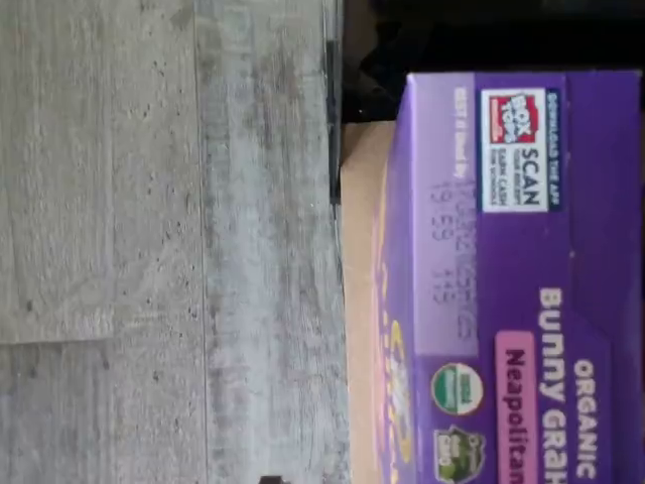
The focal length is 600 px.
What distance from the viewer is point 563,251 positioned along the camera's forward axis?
4.66 inches

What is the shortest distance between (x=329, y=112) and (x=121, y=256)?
0.16 meters

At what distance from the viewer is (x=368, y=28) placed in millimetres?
242

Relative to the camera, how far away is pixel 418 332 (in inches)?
4.72

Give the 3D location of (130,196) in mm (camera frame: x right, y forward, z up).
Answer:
(-130, 396, 37)

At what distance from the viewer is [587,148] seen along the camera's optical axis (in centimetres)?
12.1

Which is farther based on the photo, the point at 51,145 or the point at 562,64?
the point at 51,145

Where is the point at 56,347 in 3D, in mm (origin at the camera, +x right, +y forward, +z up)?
(-173, 386, -59)

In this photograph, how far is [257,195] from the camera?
1.305 ft

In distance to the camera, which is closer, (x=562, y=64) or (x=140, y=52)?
(x=562, y=64)

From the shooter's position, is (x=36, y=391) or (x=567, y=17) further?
(x=36, y=391)

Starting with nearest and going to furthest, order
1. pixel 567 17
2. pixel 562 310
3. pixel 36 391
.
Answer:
pixel 562 310 < pixel 567 17 < pixel 36 391

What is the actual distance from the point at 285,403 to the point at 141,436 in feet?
0.30

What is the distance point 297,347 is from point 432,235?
27.9cm

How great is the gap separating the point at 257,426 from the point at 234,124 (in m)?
0.20

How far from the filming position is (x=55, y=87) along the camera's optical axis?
40.2cm

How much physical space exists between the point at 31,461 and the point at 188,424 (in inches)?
3.90

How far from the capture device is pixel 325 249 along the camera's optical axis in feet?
1.30

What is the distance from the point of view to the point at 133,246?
39.3cm

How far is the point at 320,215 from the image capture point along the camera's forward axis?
0.40m

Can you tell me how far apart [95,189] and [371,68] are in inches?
8.44

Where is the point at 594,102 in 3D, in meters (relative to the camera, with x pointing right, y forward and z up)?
(0.052, 0.122, 0.030)

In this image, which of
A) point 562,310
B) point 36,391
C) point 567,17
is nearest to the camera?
point 562,310
